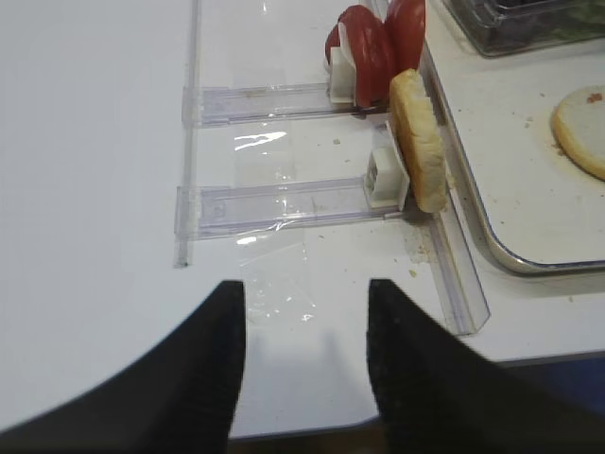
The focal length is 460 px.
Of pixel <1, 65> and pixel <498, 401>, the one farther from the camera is pixel <1, 65>.
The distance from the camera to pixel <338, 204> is 37.5cm.
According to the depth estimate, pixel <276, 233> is 36.4cm from the camera.
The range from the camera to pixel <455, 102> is 41.7cm.
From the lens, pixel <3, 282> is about 34.6cm away.
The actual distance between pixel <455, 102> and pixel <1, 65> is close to 45.6cm.
